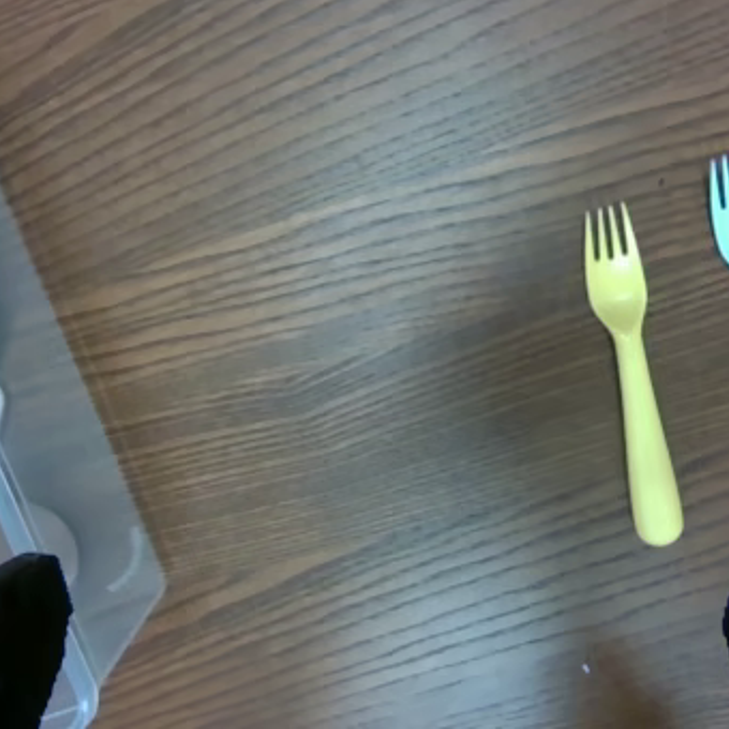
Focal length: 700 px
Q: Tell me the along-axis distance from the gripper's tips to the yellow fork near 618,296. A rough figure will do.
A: Close to 22cm.
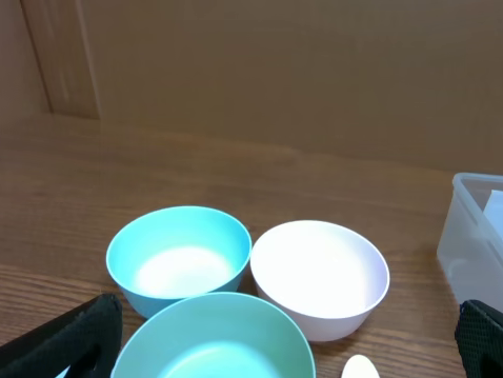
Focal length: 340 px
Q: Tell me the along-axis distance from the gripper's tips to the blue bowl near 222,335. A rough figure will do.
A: Close to 11cm.
